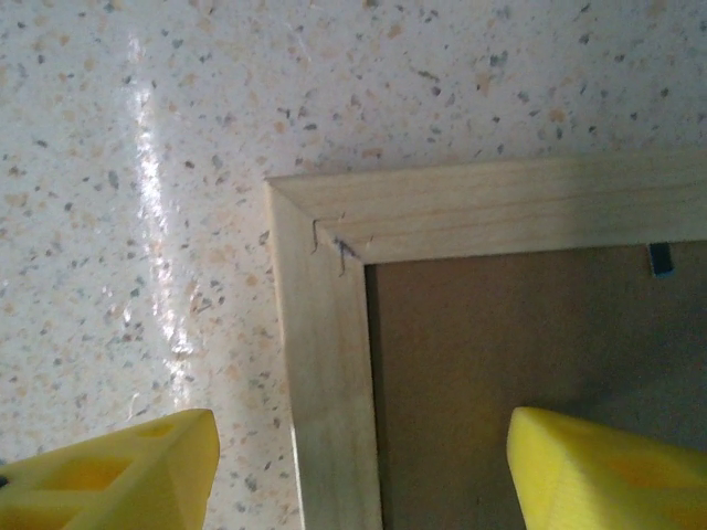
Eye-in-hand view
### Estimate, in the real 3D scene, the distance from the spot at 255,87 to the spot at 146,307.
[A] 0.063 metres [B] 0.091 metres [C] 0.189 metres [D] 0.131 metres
[A]

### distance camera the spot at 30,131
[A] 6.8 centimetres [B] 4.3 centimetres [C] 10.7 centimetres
[C]

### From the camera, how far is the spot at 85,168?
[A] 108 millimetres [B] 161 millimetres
[A]

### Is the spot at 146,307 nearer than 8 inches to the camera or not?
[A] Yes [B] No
[A]

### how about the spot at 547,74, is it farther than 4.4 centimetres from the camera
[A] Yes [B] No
[A]

